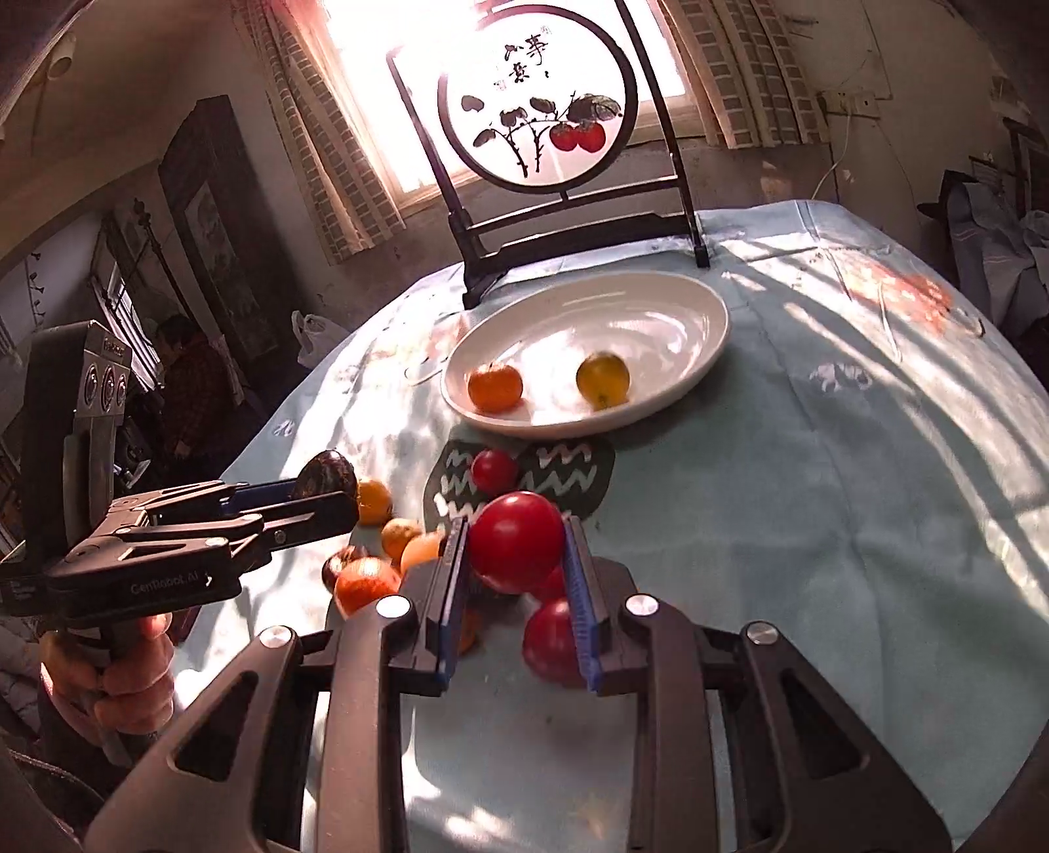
Of the small red tomato at pixel <493, 469> and the glossy red tomato at pixel <515, 543>, nearest the camera position is the glossy red tomato.
The yellowish citrus fruit at pixel <602, 377> lies at roughly 11 inches from the camera.
